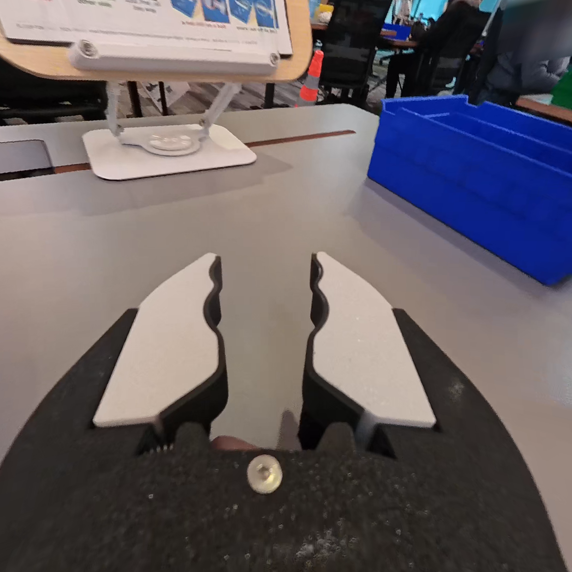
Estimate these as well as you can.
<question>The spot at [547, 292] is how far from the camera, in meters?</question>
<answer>0.312 meters</answer>
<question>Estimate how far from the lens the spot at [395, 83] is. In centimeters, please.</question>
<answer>333.0 centimeters</answer>
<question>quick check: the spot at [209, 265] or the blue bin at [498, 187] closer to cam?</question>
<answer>the spot at [209, 265]</answer>
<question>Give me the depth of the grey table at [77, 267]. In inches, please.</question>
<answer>9.2 inches</answer>
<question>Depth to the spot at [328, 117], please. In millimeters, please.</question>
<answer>642 millimeters</answer>
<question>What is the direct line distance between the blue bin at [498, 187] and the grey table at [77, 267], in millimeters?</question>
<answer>416 millimeters</answer>
